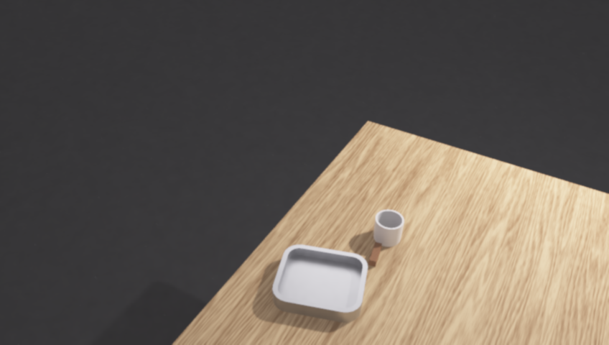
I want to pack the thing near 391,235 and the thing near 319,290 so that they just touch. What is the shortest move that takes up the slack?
3 inches
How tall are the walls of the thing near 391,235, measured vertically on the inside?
2 inches
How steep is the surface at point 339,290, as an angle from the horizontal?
0°
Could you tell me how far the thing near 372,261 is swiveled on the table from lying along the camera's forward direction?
18°
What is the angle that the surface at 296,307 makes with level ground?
90°
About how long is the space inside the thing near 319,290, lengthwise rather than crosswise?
5 inches
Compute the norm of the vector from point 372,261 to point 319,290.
5 inches
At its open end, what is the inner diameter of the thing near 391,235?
2 inches
